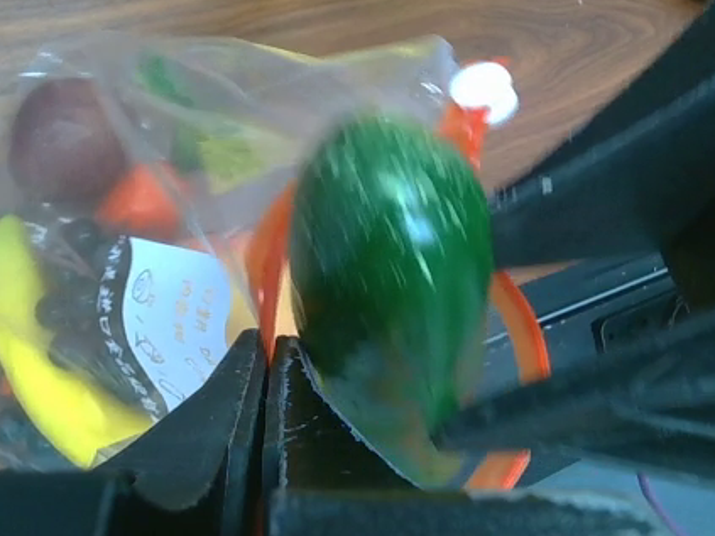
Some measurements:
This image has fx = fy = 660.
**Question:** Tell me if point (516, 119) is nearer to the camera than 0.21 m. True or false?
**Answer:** false

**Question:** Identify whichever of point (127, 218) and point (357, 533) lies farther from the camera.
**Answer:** point (127, 218)

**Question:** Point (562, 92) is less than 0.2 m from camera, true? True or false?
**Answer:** false

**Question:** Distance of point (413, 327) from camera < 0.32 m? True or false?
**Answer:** true

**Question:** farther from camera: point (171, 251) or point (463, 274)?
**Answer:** point (171, 251)

